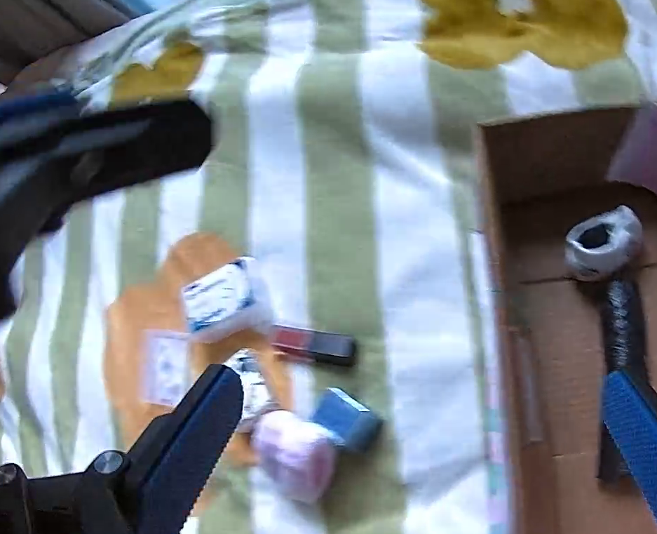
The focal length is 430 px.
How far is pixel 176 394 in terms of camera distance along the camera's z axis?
0.424 metres

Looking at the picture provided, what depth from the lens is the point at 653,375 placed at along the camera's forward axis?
0.803ft

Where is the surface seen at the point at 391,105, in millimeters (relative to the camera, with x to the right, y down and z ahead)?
(58, -158, 396)

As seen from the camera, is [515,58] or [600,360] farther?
[515,58]

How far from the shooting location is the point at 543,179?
312mm

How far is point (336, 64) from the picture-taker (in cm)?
44.0

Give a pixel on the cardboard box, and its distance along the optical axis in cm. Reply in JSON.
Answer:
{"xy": [499, 261], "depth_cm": 23.5}

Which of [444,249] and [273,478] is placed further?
[444,249]

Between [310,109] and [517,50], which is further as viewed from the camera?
[310,109]

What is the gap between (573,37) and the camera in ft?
1.131

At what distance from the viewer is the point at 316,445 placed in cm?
29.4

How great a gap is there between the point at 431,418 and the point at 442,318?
0.269ft

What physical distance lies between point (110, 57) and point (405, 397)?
0.872 metres

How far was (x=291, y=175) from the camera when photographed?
448mm

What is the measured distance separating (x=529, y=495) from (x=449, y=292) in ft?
0.614

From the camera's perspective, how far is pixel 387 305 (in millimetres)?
363

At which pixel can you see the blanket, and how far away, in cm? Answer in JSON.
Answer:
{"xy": [348, 121], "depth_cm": 42.0}

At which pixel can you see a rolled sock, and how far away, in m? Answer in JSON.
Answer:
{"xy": [601, 245], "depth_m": 0.275}

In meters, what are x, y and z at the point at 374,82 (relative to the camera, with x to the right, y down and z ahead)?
(0.042, -0.187, 0.406)

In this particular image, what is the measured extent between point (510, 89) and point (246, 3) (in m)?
0.455
